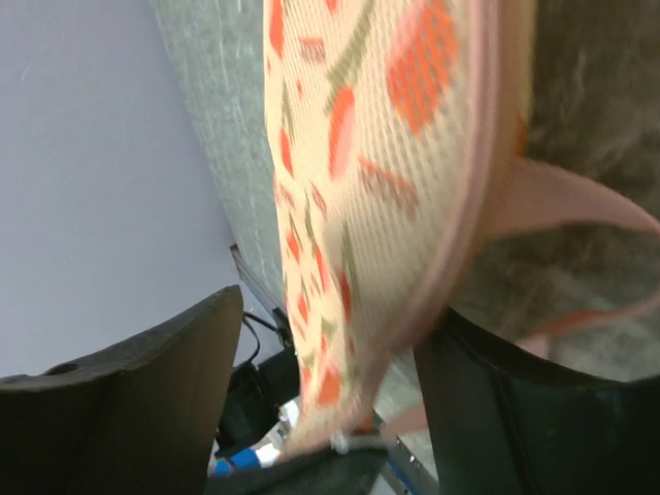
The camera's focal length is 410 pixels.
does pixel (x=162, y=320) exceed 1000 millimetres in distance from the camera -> No
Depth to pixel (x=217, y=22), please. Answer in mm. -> That's 329 millimetres.
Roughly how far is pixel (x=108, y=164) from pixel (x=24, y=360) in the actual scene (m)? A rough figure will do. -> Somewhere around 0.34 metres.
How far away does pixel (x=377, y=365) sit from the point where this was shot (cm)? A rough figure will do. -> It's roughly 13 centimetres from the lens.
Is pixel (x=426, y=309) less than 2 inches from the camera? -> No
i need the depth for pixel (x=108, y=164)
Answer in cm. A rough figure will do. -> I'd say 59 centimetres.
